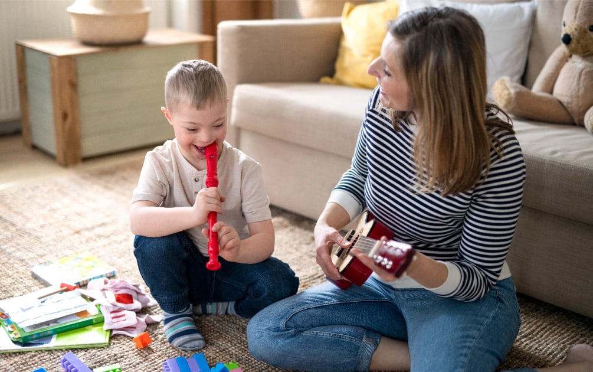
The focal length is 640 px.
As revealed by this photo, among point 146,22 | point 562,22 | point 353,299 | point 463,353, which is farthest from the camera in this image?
point 146,22

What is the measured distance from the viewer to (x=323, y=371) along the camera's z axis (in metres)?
1.31

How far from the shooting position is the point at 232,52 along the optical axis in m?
2.20

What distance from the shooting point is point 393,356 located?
130cm

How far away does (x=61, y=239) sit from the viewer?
193 centimetres

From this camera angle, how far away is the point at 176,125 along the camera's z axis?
4.33ft

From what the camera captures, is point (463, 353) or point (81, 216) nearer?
point (463, 353)

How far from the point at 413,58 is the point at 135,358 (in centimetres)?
84

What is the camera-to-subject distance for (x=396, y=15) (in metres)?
2.29

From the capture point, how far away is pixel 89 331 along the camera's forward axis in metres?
1.44

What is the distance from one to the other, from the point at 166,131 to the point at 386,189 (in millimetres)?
1837

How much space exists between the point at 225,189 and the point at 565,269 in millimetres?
836

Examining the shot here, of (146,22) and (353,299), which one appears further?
(146,22)

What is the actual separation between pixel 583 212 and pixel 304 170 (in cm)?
88

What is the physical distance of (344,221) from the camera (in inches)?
53.6

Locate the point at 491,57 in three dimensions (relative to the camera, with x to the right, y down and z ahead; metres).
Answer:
(0.62, -0.41, 2.05)

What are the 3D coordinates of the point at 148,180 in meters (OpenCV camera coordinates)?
(-0.31, -0.01, 1.37)

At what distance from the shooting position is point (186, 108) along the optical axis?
1.29m

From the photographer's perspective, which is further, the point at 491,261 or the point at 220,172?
the point at 220,172

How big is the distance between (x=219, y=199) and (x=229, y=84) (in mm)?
1015

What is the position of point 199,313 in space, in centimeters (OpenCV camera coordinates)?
(-23, 30, 154)

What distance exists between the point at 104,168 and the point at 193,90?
1441 millimetres

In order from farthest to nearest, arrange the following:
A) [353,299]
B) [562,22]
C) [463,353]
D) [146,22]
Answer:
1. [146,22]
2. [562,22]
3. [353,299]
4. [463,353]
